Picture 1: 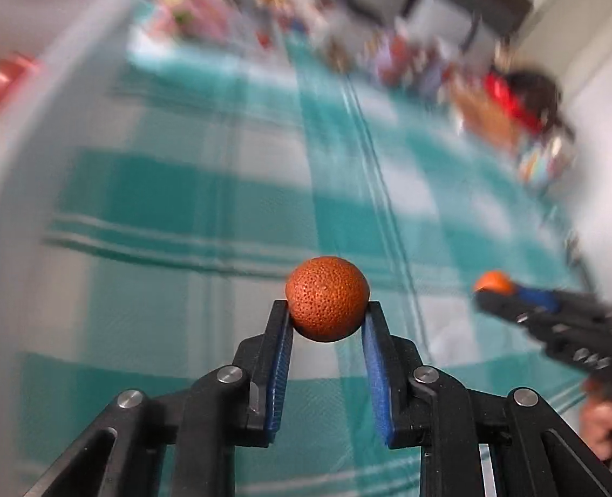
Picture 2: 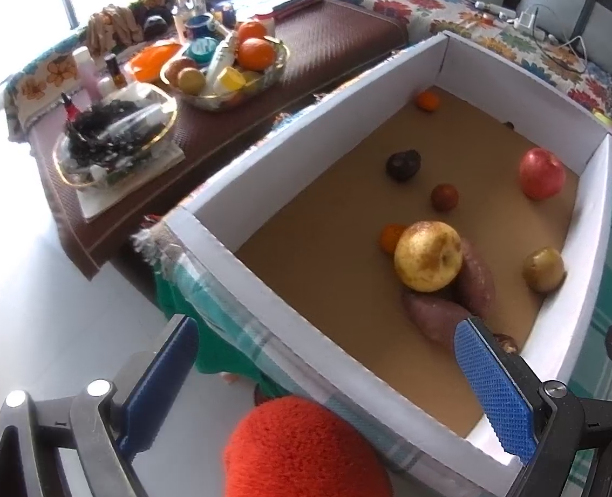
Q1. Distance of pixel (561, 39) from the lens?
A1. 78.6 cm.

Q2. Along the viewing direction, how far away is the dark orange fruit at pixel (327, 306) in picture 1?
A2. 11.5 cm.

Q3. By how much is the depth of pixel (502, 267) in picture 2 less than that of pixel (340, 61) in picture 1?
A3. 16.8 cm.

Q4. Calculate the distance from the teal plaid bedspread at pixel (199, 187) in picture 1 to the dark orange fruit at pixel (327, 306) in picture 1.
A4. 19.0 cm.

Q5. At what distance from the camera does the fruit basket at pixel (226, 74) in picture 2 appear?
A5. 48.7 cm.

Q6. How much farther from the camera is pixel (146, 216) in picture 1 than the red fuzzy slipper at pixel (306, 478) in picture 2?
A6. 3.6 cm.

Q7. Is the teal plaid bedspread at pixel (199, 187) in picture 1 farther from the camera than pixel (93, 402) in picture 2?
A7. Yes.

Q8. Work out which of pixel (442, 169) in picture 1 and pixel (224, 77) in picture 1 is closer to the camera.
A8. Pixel (224, 77) in picture 1.

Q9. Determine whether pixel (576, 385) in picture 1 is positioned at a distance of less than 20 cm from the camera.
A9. No.

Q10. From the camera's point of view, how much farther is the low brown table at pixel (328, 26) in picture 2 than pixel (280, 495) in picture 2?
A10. 57.1 cm.

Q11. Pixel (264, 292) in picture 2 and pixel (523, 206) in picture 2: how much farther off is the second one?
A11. 14.7 cm.

